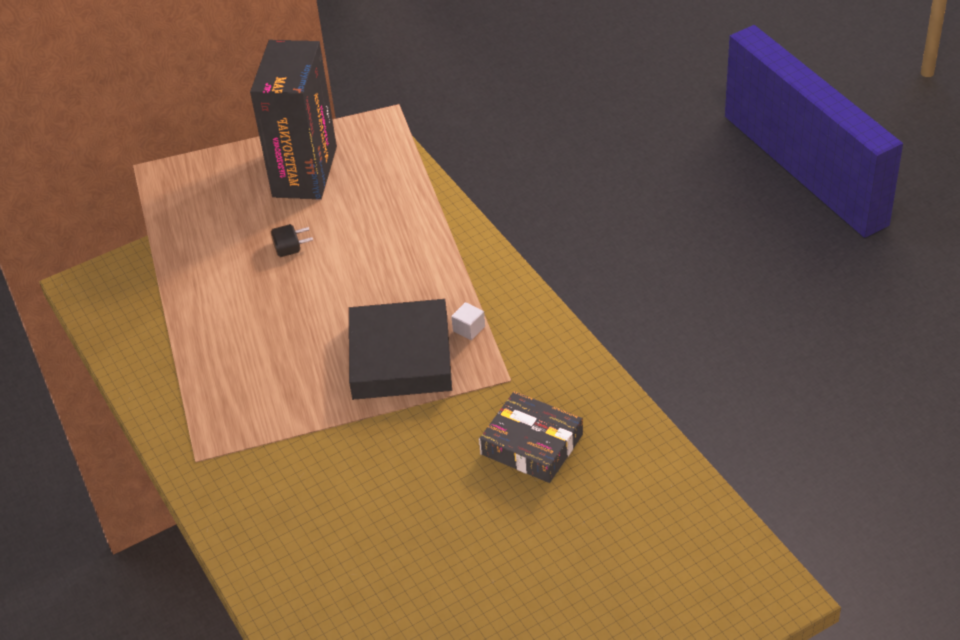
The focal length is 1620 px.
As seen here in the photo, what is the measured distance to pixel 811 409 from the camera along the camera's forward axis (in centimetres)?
285.2

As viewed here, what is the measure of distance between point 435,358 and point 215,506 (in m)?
0.29

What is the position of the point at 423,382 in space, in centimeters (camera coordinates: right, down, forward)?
(-6.2, 6.8, 176.3)

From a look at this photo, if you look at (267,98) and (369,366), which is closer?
(369,366)

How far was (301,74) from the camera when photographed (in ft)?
6.27

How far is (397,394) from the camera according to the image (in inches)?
69.87

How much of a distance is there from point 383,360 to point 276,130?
0.34 meters

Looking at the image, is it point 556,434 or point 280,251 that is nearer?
point 556,434

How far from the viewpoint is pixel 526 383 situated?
5.841 ft

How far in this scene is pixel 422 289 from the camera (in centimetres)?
188.9

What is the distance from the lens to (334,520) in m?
1.67

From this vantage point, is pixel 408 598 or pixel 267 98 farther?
pixel 267 98

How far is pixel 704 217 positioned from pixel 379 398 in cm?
156.2

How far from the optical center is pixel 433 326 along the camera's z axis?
1.81m

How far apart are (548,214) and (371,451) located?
1575mm

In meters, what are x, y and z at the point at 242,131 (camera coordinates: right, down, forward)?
(-0.339, -0.269, 2.311)

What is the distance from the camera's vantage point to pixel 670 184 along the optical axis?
3.28 m

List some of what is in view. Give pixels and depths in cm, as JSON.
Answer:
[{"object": "block", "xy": [468, 321], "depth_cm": 181.2}]
